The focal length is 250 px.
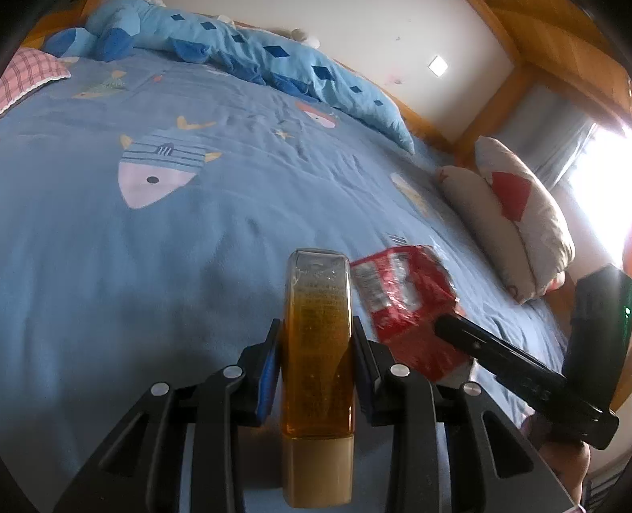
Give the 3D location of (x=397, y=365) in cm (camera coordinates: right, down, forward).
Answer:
(2.9, 3.9, 7.8)

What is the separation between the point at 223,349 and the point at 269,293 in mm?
53

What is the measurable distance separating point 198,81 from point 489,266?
0.870 metres

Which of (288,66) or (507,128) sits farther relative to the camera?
(507,128)

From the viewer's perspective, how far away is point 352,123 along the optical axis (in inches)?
29.46

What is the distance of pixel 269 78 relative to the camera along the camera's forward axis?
24.32 inches

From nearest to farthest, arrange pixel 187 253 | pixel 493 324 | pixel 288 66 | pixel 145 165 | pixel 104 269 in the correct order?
pixel 104 269, pixel 187 253, pixel 145 165, pixel 493 324, pixel 288 66

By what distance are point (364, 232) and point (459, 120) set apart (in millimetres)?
1345

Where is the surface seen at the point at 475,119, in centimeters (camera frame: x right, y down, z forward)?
(94.8, -83.1, 107.2)

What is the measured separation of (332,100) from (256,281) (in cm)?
81.4

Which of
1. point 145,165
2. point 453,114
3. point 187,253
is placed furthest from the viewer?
point 453,114

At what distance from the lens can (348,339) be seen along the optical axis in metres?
0.099

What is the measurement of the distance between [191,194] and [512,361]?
25.8 cm

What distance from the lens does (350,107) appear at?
0.771 metres

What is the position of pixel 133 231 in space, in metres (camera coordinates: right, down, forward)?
(-0.124, -0.018, 0.133)

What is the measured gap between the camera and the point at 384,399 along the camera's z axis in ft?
0.219

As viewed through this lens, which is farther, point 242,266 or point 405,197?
point 405,197

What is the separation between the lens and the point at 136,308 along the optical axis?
0.350 feet

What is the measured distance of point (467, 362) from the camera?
14.2 cm

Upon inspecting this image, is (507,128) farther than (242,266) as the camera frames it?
Yes

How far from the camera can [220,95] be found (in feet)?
1.348

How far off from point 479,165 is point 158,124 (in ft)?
2.954

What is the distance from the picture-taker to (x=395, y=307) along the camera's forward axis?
6.22 inches
